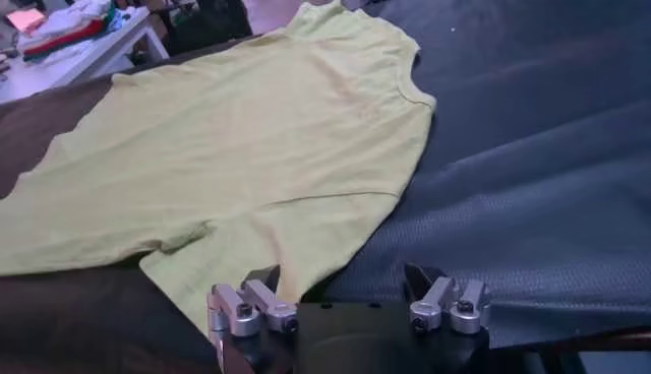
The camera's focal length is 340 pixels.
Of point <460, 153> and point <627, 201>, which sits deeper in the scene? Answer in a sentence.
Point <460, 153> lies farther out.
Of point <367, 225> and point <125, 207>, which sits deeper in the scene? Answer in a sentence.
Point <125, 207> lies farther out.
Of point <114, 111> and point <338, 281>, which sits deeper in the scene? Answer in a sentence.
Point <114, 111> lies farther out.
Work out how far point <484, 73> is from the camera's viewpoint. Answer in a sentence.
I'd say 36.7 centimeters.
